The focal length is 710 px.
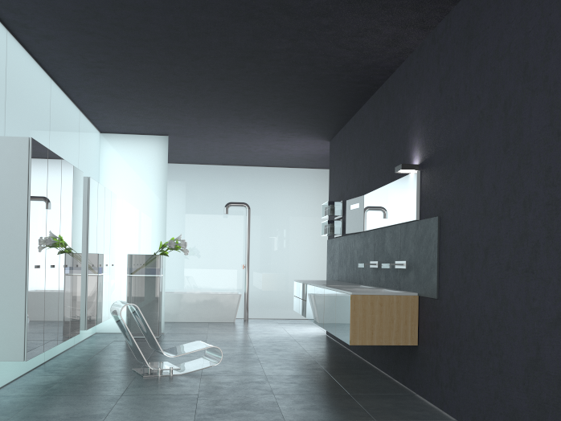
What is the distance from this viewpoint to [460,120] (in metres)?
6.39

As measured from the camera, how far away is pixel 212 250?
690 inches

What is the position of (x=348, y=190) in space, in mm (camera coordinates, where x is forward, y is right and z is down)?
(11880, 1134, -325)

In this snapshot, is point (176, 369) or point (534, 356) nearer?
point (534, 356)

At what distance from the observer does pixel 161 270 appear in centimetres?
1318

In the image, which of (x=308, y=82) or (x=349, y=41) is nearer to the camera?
(x=349, y=41)

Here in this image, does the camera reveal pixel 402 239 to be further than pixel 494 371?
Yes

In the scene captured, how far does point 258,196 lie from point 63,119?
7.69 meters

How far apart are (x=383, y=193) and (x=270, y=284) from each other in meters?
8.86

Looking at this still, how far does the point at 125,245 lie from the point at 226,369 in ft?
17.1

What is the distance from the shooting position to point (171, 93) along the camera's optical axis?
1045cm

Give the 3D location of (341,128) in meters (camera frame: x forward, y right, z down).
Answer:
(12.66, 1.09, -1.45)

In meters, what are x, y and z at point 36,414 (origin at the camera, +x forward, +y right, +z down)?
(6.28, -2.15, 1.80)

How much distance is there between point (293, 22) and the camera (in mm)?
7284

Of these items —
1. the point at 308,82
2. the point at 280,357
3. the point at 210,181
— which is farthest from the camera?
the point at 210,181

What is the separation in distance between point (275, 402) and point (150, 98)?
5560 millimetres

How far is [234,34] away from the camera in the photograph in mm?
7698

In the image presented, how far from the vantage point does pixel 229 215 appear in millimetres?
17643

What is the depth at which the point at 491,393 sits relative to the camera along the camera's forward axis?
213 inches

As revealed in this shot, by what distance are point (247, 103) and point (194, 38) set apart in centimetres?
309

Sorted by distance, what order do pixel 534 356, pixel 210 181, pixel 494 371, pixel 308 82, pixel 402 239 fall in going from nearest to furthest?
pixel 534 356 → pixel 494 371 → pixel 402 239 → pixel 308 82 → pixel 210 181

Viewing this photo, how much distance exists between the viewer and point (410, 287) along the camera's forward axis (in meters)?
7.78

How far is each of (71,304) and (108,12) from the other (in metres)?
3.85
